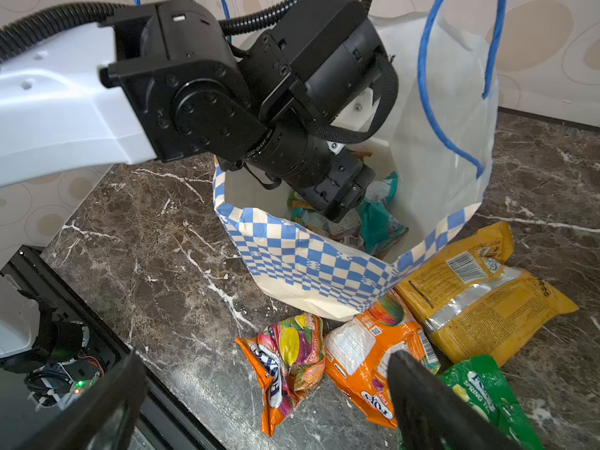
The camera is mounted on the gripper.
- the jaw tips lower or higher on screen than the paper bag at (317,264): Lower.
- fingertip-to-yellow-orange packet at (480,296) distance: 0.384 metres.
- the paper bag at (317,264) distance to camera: 0.232 metres.
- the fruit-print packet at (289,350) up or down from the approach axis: Down.
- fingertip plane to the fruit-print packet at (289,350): 0.169 metres.
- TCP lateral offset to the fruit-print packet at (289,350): 0.029 metres right.
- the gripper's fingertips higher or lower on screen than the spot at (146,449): Higher.
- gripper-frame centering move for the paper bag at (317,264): 0.045 metres right, 0.048 metres down.
